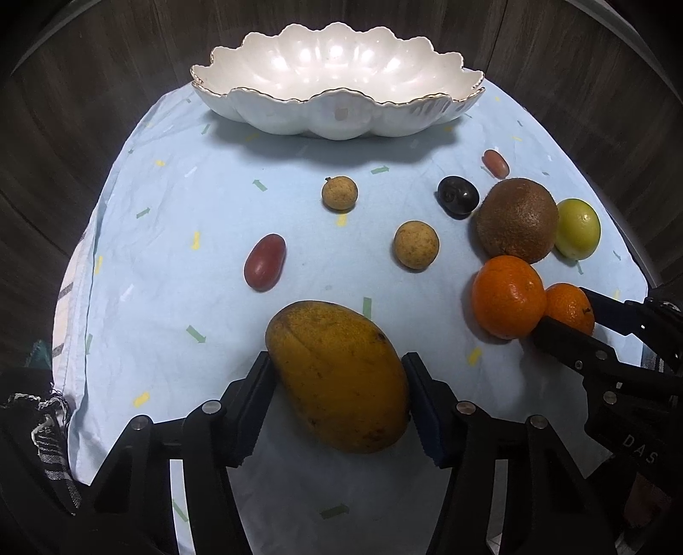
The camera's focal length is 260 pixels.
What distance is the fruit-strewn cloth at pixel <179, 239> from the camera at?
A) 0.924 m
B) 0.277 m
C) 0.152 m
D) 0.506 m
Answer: C
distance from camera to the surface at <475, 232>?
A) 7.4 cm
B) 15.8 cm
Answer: B
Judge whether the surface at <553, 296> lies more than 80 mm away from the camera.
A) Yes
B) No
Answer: A
